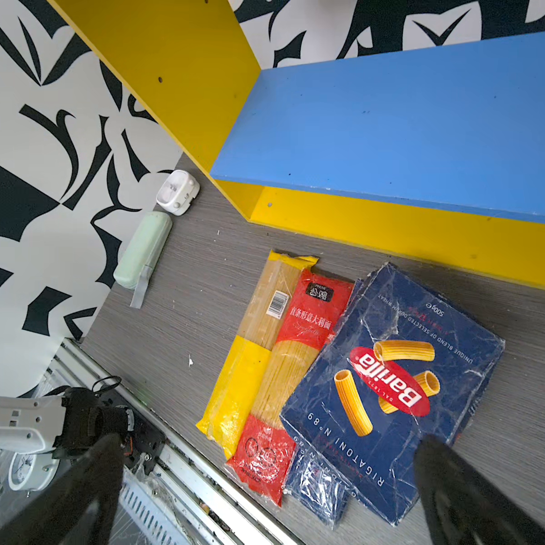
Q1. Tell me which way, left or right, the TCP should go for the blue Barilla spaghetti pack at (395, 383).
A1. right

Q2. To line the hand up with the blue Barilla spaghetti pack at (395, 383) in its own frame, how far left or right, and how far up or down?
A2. right: 0.128 m and down: 0.144 m

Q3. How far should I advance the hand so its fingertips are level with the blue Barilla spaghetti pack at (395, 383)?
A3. 0.167 m

